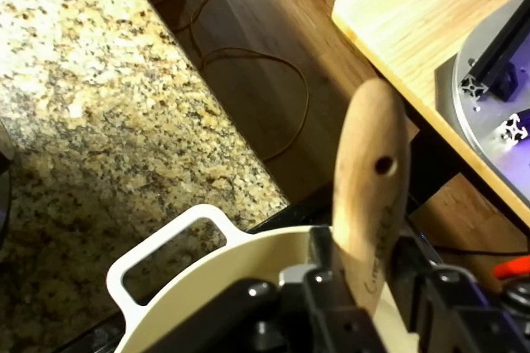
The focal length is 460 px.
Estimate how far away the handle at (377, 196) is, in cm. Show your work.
Real size: about 2.3 cm
Edge pixels: (333, 191), (406, 200)
Size in pixels = sqrt((406 - 333)^2 + (200 - 191)^2) = 74 px
Distance from the camera = focal length * real size / size in pixels = 460 * 2.3 / 74 = 14.3 cm
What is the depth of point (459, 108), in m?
0.476
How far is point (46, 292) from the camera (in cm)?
41.0
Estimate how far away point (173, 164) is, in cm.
46.1
